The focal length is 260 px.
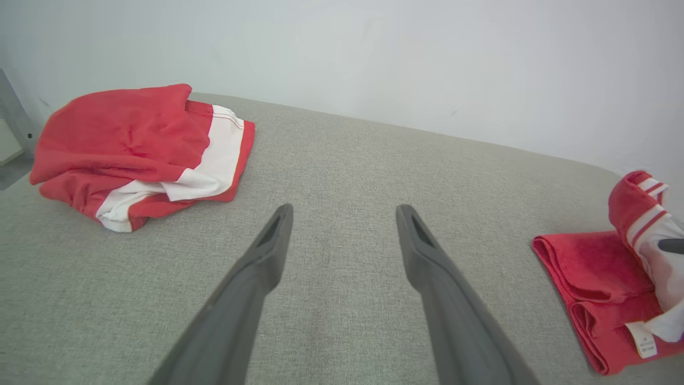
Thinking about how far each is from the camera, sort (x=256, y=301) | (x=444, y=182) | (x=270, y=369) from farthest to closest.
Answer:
(x=444, y=182)
(x=270, y=369)
(x=256, y=301)

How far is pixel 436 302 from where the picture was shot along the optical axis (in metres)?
0.068

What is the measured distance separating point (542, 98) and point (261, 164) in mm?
693

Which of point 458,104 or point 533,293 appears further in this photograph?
point 458,104

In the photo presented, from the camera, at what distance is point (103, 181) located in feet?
0.635

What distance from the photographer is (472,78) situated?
58.7cm

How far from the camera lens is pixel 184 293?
18.2 cm

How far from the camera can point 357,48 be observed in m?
0.546

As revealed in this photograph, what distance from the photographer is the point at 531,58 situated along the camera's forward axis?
1.846 ft

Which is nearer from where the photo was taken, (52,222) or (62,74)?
(52,222)

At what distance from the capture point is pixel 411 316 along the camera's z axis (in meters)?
0.201

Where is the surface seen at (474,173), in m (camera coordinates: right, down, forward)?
(0.193, -0.014, 0.371)

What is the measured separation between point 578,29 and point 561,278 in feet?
1.931

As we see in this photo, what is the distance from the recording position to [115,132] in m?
0.216

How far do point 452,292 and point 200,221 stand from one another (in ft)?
0.715

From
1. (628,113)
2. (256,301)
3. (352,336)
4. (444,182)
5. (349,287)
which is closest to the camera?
(256,301)

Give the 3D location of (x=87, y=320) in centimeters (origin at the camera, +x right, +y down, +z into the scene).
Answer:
(-16.5, 9.0, 16.0)

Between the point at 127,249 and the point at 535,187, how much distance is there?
49.4 centimetres

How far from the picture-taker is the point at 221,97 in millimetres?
445

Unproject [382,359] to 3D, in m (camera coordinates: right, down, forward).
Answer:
(0.030, 0.123, 0.178)

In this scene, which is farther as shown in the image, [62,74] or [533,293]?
[62,74]

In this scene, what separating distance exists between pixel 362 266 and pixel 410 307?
0.163 ft

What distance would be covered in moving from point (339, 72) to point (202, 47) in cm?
29.2
